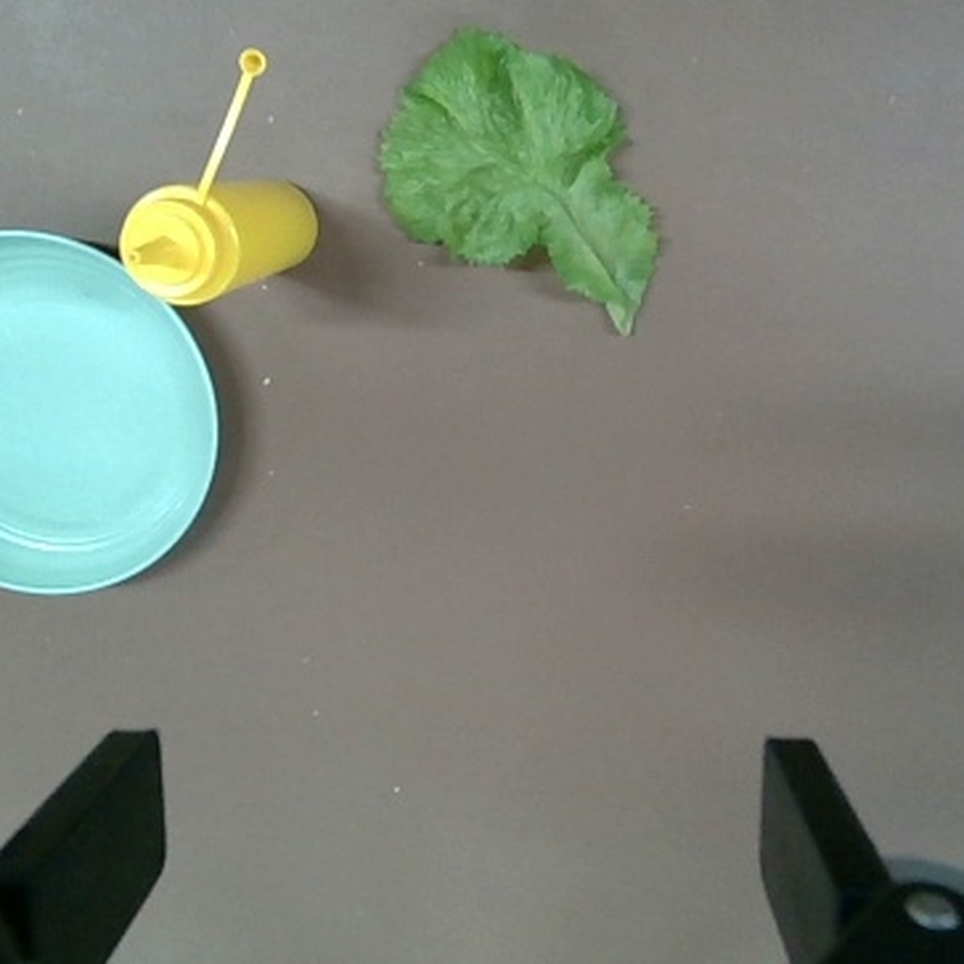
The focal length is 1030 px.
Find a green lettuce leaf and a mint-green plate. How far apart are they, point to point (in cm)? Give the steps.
Green lettuce leaf: at (499, 144), depth ~ 52.3 cm
Mint-green plate: at (35, 425), depth ~ 56.1 cm
Gap in the image plane ~ 29.4 cm
Depth gap = 56.1 - 52.3 = 3.8 cm
Total distance = sqrt(gap in the image plane**2 + depth gap**2) = sqrt(29.4**2 + 3.8**2) = 29.6 cm
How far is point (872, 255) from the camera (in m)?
0.54
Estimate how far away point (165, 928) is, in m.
0.64
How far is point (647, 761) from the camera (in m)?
0.60
